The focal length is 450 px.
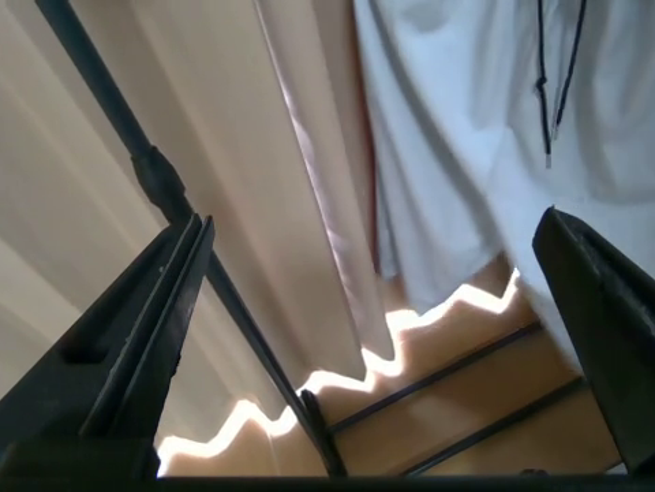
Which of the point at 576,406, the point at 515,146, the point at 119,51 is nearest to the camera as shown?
the point at 119,51

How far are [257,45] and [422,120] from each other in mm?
271

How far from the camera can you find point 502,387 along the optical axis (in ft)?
3.57

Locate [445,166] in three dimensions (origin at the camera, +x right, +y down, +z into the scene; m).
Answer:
(0.196, -0.133, 0.735)

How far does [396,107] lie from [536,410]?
0.81 m

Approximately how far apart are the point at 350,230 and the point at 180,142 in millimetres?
323

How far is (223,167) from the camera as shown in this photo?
2.097 ft

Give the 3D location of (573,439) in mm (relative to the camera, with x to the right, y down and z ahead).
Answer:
(556, 436, 977)

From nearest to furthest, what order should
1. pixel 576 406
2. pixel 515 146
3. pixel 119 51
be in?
pixel 119 51 → pixel 515 146 → pixel 576 406

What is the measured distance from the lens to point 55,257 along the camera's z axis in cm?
65.9

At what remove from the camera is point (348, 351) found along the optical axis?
1.09m

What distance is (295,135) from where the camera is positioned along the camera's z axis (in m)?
0.64

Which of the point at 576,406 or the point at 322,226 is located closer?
the point at 322,226

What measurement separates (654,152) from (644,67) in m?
0.13

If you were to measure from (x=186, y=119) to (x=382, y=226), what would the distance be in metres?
0.39

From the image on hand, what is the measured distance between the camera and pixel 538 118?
0.61 metres

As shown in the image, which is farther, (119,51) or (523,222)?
(523,222)

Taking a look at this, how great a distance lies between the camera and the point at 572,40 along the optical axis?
0.53m

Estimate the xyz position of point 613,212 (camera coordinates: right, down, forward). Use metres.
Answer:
(0.442, -0.052, 0.672)

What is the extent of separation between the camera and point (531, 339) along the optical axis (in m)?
1.16

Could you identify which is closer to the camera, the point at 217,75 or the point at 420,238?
the point at 217,75

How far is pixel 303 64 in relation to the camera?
561 mm

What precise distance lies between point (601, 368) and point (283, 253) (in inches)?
27.11
